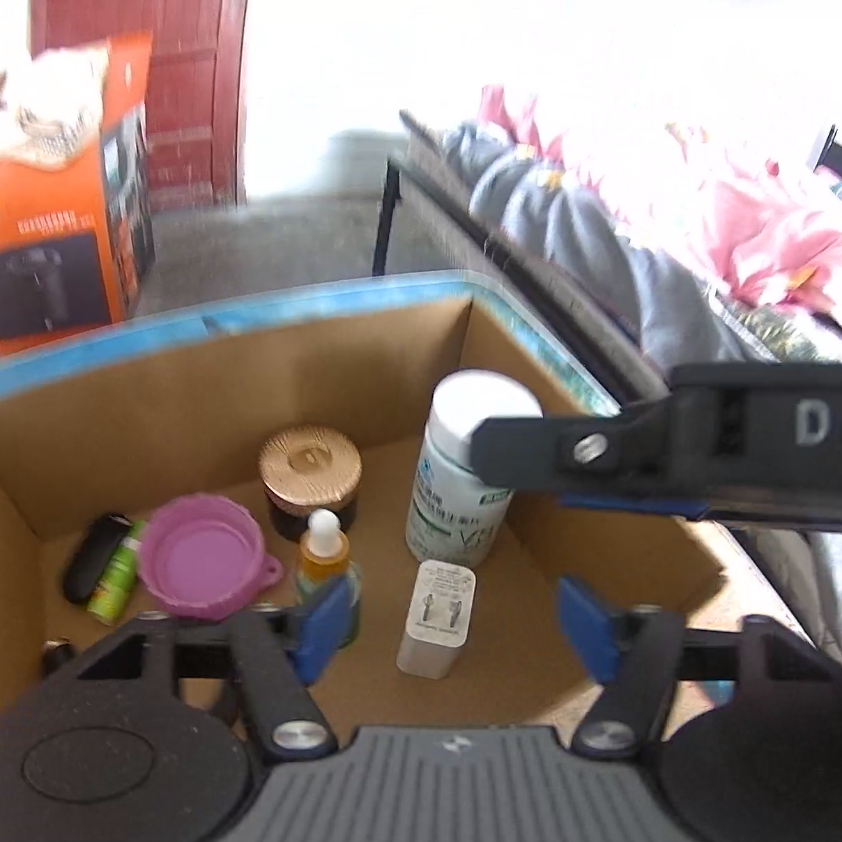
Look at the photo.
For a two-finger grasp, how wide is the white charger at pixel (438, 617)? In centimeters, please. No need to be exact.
Approx. 3 centimeters

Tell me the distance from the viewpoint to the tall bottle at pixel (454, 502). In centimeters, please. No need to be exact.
Approx. 25 centimeters

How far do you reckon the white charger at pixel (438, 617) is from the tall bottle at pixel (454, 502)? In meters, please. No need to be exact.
Approx. 0.06 meters

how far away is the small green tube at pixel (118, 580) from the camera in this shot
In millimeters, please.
Approx. 231 millimeters

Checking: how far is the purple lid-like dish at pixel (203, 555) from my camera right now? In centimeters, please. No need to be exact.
Approx. 26 centimeters

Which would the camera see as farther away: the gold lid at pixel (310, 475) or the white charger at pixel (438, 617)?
The gold lid

